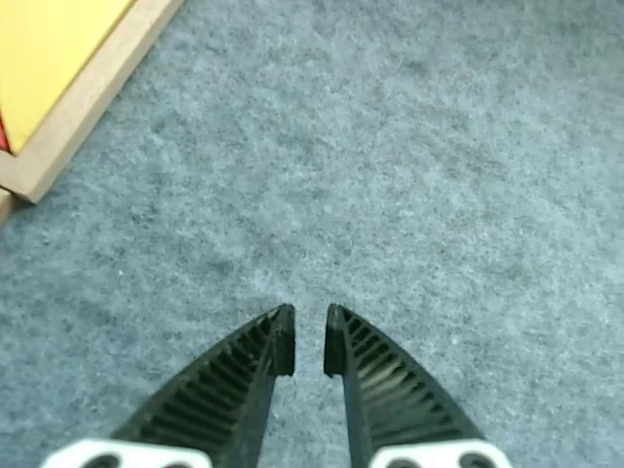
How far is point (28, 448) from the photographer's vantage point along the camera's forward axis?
12.1 cm

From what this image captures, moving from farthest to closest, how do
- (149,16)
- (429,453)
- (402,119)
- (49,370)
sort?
(402,119) > (149,16) > (49,370) > (429,453)

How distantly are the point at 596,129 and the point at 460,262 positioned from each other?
10.5cm

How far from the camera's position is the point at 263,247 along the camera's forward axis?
154mm

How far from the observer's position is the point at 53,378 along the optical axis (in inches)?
5.02

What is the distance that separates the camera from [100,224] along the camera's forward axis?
5.62 inches

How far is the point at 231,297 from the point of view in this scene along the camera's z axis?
14.6 centimetres

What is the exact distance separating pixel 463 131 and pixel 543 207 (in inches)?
1.86

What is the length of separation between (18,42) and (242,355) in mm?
127

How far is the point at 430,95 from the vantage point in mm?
191

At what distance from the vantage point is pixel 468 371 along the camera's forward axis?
160 millimetres

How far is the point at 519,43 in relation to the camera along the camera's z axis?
212 mm

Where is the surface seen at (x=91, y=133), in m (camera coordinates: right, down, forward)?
(-0.079, -0.035, 0.150)

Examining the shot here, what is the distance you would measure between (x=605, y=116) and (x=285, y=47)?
0.16 metres

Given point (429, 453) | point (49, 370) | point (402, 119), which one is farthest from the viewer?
point (402, 119)

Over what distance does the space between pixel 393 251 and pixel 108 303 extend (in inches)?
3.88

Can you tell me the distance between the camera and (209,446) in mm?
77

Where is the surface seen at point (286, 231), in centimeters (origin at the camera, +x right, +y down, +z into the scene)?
(-1.3, -0.1, 15.7)

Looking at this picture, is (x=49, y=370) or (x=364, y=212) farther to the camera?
(x=364, y=212)

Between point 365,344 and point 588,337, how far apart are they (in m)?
0.12

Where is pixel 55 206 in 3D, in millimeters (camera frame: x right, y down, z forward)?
(-86, -9, 141)

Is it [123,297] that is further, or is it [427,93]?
[427,93]
